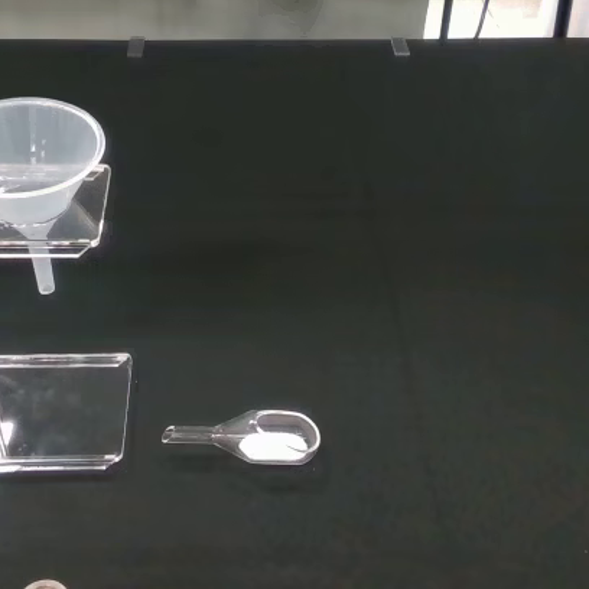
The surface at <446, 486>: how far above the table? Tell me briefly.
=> It's 0.0 cm up.
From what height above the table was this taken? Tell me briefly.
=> It's 49.9 cm up.
